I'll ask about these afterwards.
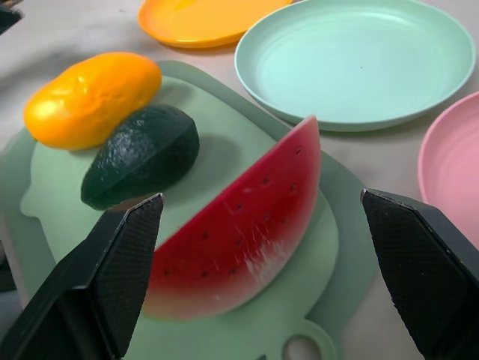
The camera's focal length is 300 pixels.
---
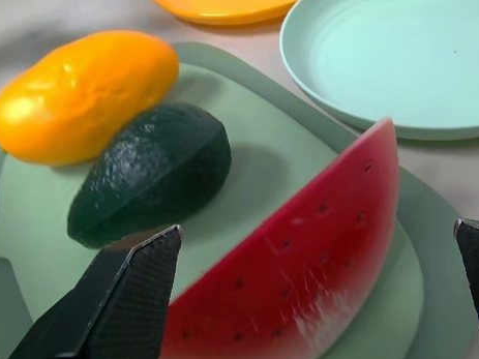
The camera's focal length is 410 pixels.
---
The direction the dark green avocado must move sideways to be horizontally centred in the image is right.
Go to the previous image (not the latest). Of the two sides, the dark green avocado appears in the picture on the left.
